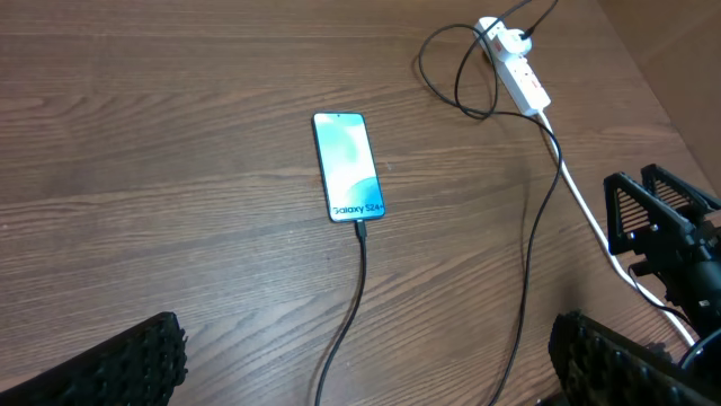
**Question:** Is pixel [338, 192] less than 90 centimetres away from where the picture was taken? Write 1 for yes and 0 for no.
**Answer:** 1

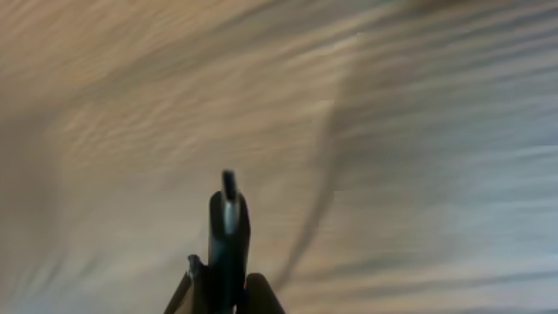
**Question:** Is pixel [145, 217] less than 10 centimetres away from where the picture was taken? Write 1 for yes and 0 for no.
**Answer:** 0

